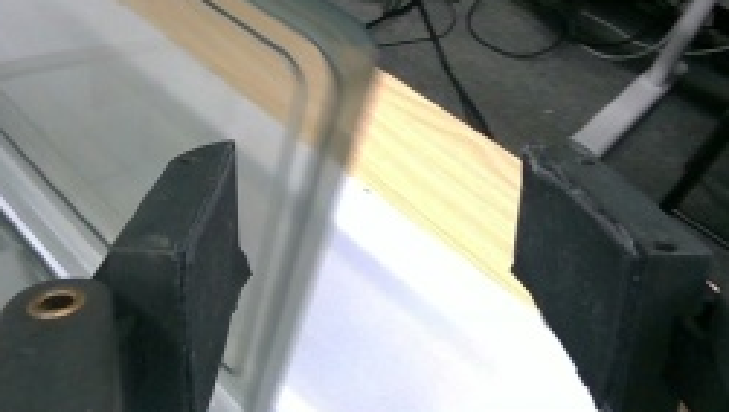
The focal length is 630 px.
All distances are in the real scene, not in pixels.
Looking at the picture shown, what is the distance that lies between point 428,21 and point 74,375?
1.60 m

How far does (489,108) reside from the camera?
1391mm

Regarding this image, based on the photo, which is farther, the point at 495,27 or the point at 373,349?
the point at 495,27

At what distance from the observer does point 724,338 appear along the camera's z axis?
0.224 feet

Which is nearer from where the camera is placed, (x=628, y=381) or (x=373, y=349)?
(x=628, y=381)

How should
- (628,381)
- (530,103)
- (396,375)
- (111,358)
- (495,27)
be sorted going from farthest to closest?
1. (495,27)
2. (530,103)
3. (396,375)
4. (628,381)
5. (111,358)

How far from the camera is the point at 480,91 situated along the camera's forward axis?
1.42 m

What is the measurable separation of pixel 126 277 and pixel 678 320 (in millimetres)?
63

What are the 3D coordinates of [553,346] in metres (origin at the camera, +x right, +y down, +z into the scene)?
(0.075, 0.056, 0.263)

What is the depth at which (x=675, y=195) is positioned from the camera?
3.229ft

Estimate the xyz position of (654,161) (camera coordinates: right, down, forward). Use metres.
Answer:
(0.619, -0.098, 1.383)

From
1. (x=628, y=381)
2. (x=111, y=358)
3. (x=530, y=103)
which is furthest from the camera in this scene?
(x=530, y=103)

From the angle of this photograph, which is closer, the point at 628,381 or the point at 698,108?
the point at 628,381

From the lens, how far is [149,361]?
7.3 cm

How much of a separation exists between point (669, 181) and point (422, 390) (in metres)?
1.27

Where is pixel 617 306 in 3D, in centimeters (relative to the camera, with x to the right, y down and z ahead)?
(3.0, 1.2, 7.8)

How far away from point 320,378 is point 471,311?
2.75 inches

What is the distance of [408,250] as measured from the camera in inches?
11.12

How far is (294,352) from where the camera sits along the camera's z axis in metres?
0.24

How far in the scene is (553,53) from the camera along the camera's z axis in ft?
5.12

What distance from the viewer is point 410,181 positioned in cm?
34.0

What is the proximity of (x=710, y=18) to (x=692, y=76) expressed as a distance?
16.7 cm

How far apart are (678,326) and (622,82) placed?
1.60 metres
